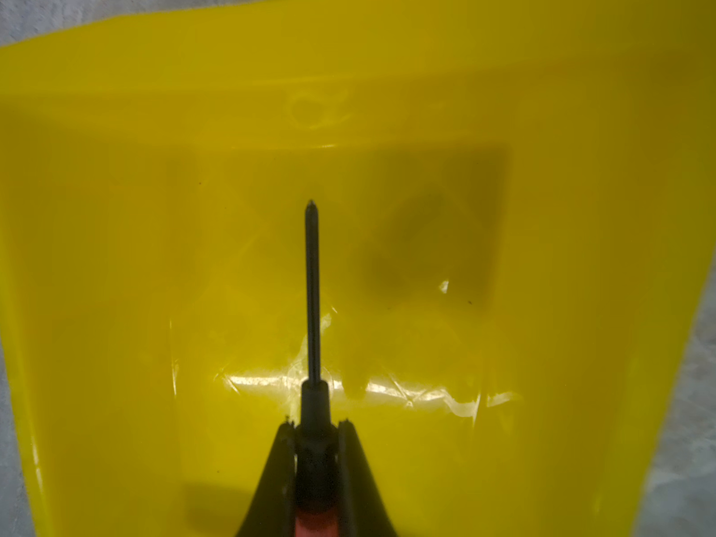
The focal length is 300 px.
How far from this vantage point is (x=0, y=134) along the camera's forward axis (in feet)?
0.245

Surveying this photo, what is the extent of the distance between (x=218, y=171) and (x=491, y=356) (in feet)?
0.497

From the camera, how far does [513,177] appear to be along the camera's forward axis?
0.131 meters

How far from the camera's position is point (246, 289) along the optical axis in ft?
0.488

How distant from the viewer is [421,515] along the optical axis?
0.169m

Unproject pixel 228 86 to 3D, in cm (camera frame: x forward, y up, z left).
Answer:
(7.5, 4.5, 3.4)

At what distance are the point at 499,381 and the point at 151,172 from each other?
0.597ft

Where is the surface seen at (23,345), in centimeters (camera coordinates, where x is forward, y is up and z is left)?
(8.5, -2.4, 10.9)

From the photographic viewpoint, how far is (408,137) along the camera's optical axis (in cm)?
12.9

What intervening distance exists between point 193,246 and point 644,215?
16.3 centimetres

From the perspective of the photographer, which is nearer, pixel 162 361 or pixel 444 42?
pixel 444 42

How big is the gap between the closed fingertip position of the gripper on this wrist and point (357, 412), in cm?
7.1

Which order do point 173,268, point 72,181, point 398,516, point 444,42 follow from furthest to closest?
point 398,516
point 173,268
point 72,181
point 444,42

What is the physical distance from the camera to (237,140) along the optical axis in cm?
13.0

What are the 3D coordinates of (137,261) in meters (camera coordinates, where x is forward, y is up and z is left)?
(0.121, 0.003, 0.098)

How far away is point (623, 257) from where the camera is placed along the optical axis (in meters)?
0.082

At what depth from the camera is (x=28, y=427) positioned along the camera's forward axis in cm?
8.9

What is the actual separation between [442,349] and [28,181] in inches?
6.64

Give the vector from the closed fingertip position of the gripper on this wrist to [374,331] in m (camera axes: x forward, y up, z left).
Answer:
(0.057, 0.021, -0.021)

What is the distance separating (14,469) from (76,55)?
11.80 inches

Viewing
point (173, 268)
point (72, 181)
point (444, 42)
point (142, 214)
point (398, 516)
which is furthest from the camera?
point (398, 516)

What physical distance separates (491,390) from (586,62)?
4.85 inches

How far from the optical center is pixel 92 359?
0.105m

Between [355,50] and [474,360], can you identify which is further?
[474,360]

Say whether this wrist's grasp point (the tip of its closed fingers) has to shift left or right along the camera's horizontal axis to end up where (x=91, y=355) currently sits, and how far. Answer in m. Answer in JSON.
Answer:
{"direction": "left", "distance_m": 0.089}

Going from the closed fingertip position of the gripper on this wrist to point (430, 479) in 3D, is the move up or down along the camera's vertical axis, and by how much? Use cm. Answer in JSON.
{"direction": "down", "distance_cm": 5.3}

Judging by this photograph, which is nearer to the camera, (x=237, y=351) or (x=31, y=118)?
(x=31, y=118)
